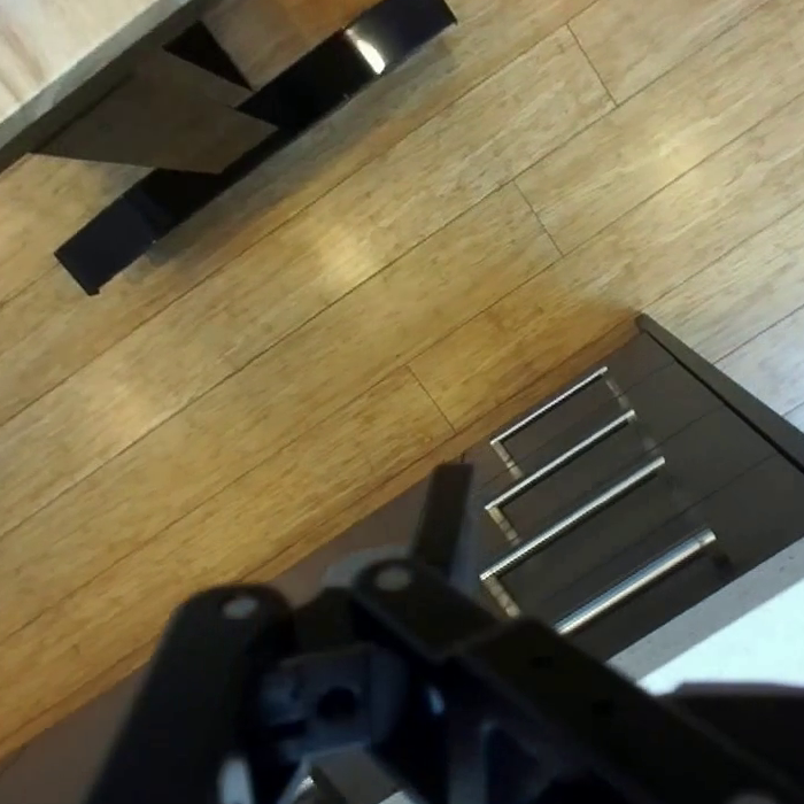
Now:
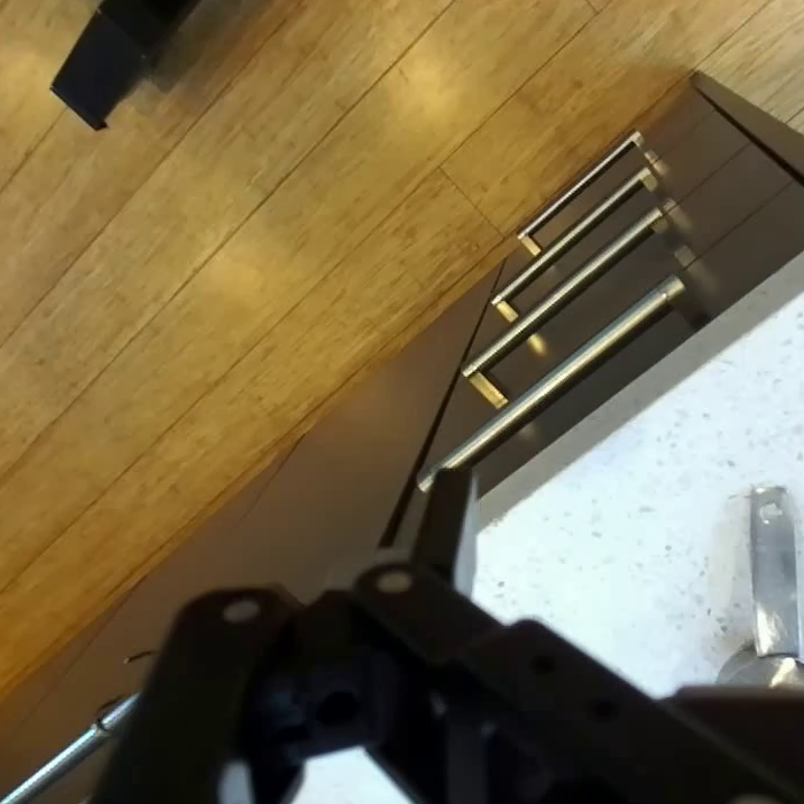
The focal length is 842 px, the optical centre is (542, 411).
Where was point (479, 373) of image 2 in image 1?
[494, 579]
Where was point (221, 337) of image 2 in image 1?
[161, 497]
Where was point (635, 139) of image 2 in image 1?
[602, 372]
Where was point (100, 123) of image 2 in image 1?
[94, 290]
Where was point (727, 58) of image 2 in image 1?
[668, 306]
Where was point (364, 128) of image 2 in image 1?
[342, 322]
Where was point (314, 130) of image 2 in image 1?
[294, 318]
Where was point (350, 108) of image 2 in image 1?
[332, 303]
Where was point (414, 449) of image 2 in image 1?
hidden
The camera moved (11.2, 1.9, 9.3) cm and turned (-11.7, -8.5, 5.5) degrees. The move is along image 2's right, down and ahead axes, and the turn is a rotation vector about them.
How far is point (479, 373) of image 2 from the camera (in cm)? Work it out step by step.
Same point in image 1: (494, 579)
Lens distortion: small
With the camera's turn undone = (494, 579) rotated by (11.7, 8.5, -5.5) degrees = (627, 403)
Parallax in x = 627 - 479 = 148 px
Pixels from centre = 627 - 542 = 85 px
Depth = (focal length * move right - pixels from centre * move ahead) / parallax = (842 * 11.2 - 85 * 9.3) / 148 = (9430.4 - 790.5) / 148 = 8639.9 / 148 = 58.4 cm
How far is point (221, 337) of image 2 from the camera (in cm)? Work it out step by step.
Same point in image 1: (161, 497)
Lens distortion: small
With the camera's turn undone = (161, 497) rotated by (11.7, 8.5, -5.5) degrees = (306, 353)
Parallax in x = 306 - 221 = 85 px
Pixels from centre = 306 - 542 = -236 px
Depth = (focal length * move right - pixels from centre * move ahead) / parallax = (842 * 11.2 - (-236) * 9.3) / 85 = (9430.4 - (-2194.8)) / 85 = 11625.2 / 85 = 136.8 cm
